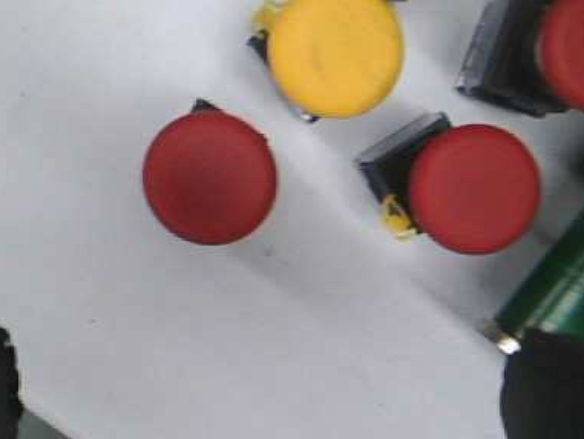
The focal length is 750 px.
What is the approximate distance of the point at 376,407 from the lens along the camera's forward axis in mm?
304

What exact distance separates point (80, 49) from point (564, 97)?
0.17 meters

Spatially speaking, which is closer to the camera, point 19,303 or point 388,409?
point 19,303

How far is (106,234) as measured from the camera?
0.28 meters

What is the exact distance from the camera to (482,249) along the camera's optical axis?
22.1 centimetres

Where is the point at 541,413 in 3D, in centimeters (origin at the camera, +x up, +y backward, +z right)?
(-2.6, -10.2, 3.3)

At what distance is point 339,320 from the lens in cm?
29.7

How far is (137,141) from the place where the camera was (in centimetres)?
27.7

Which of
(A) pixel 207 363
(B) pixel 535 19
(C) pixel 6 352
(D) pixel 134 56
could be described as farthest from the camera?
(A) pixel 207 363

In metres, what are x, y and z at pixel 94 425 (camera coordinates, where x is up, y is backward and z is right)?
(-0.080, -0.292, -0.077)

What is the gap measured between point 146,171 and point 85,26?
0.09m

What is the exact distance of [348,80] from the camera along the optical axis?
0.21 m

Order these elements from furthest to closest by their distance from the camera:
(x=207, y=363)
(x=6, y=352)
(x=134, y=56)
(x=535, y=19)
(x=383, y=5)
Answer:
(x=207, y=363) > (x=134, y=56) > (x=535, y=19) > (x=383, y=5) > (x=6, y=352)

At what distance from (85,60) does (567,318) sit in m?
0.18

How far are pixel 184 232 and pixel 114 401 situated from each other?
4.40 inches

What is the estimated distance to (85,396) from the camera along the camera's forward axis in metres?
0.29

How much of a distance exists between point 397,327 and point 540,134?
0.304 ft

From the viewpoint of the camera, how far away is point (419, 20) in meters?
0.28

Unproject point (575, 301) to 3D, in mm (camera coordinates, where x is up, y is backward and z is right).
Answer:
(-25, -233, 86)

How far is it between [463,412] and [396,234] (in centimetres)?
9.3

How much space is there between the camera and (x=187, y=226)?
0.21m

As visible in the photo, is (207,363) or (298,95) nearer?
(298,95)

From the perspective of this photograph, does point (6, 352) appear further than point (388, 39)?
No
